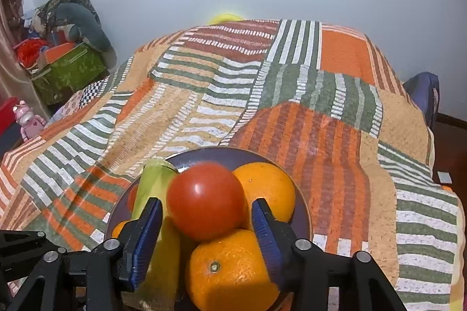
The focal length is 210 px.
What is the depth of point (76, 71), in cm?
117.1
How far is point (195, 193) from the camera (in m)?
0.12
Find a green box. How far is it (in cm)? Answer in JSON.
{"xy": [65, 76], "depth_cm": 110.2}
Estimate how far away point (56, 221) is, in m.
0.23
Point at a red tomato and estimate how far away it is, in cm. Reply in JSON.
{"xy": [205, 198], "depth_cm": 11.5}
